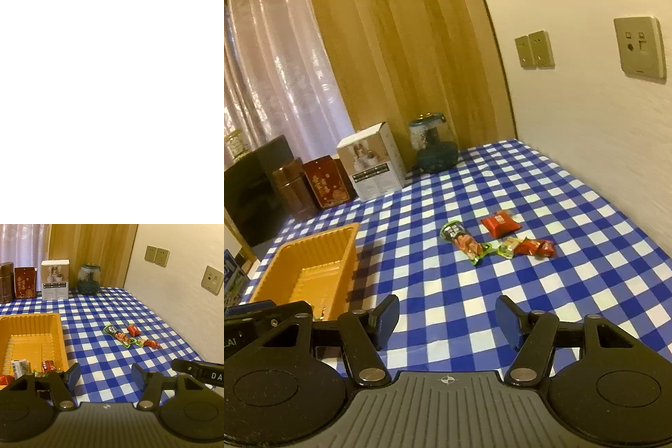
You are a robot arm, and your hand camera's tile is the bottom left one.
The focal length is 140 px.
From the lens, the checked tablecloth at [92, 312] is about 58.5 cm away.
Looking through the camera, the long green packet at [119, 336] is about 45.5 cm away.
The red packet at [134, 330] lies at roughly 48.6 cm from the camera.
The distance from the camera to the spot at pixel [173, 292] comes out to 56.7 cm.
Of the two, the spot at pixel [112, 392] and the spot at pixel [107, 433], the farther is the spot at pixel [112, 392].
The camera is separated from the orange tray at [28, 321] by 38.1 cm.
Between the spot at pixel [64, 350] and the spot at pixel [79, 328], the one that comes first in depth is the spot at pixel [64, 350].
